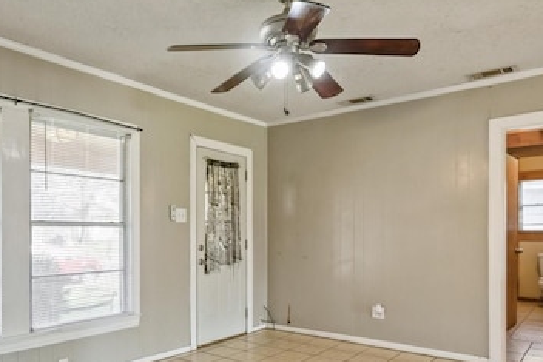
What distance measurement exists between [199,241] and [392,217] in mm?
2015

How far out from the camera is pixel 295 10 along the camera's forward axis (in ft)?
7.18

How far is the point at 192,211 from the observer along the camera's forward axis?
454 cm

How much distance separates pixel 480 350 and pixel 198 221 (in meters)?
2.95

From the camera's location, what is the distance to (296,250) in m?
5.36

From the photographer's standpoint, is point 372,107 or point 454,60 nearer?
point 454,60

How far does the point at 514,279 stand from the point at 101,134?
4.91 m

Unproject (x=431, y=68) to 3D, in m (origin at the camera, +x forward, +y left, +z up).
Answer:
(4.02, -1.31, 0.91)

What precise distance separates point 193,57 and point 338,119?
213 centimetres

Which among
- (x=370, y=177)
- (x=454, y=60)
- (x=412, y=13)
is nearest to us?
(x=412, y=13)

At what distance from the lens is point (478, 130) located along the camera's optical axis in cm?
438

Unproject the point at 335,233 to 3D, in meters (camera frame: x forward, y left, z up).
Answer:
(5.11, -0.71, -0.62)

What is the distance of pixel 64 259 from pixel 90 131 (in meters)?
1.09

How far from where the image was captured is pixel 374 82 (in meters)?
4.31

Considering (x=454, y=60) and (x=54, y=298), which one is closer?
(x=54, y=298)

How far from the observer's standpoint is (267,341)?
4.84 meters

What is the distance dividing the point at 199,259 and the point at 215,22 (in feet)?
8.12

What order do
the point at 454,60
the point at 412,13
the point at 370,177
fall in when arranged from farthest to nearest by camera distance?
the point at 370,177, the point at 454,60, the point at 412,13

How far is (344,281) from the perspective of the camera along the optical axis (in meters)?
4.98

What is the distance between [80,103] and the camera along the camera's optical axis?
3614 mm

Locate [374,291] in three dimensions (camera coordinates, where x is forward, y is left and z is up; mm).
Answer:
(4760, -1073, -1197)

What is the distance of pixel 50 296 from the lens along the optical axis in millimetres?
3229

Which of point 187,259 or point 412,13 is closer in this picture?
point 412,13
